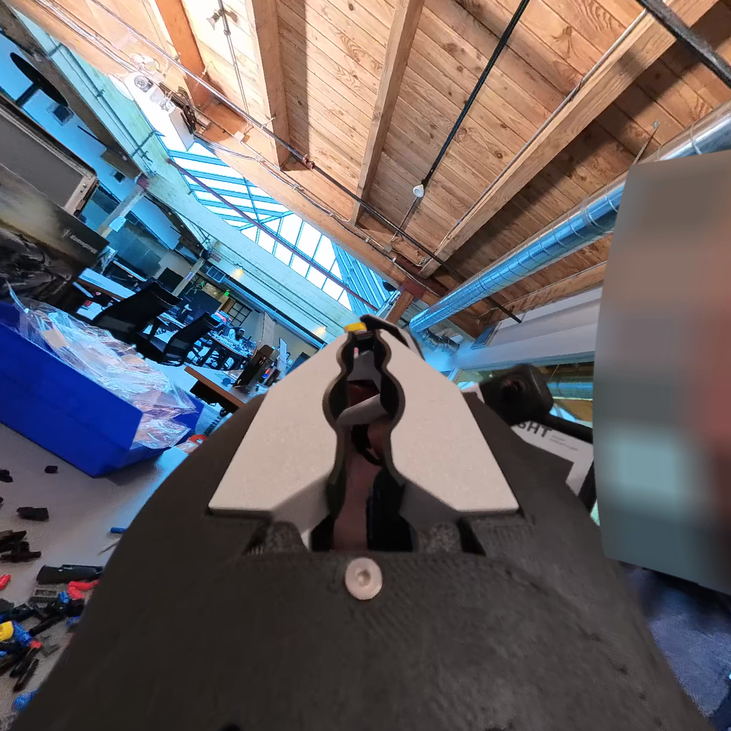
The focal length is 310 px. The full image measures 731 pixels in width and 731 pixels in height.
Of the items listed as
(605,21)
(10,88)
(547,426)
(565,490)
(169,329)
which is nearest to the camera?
(565,490)

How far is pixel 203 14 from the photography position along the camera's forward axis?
10.175ft

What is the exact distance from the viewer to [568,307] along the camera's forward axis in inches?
123.27

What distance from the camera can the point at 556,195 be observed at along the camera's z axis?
263.4 centimetres

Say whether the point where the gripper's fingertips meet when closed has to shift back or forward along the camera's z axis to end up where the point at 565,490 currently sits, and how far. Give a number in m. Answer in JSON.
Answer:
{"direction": "back", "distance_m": 0.085}

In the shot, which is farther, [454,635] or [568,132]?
[568,132]

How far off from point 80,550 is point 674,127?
312.8cm

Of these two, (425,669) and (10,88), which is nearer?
(425,669)

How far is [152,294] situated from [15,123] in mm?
1688

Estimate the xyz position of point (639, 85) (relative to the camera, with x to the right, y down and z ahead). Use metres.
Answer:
(1.607, -1.641, 1.800)

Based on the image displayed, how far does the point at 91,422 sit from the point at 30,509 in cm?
11.8

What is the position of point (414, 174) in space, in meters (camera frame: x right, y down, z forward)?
(0.533, -2.069, 3.316)

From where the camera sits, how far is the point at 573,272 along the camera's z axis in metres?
3.219

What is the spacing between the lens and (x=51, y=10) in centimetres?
356.1

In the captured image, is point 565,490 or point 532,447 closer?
point 565,490

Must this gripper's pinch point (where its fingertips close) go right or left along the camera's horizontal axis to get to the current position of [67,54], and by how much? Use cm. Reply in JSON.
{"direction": "left", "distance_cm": 444.5}

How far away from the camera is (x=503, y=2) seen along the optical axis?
5.914 feet

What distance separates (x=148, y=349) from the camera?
290.3 centimetres

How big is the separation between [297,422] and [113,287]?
357.9cm

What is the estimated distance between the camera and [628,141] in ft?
6.723

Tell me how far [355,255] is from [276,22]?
92.54 inches

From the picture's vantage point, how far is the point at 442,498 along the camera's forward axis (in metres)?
0.065

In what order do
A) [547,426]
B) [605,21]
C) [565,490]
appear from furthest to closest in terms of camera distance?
1. [605,21]
2. [547,426]
3. [565,490]

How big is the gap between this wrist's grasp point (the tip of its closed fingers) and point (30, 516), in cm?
37.3

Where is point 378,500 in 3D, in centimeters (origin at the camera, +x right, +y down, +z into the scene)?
(0.9, 9.8, 22.3)

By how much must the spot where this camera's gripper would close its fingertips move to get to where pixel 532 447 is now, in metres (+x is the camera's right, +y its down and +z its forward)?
(0.323, 0.174, 0.442)

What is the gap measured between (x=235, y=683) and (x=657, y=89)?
115.41 inches
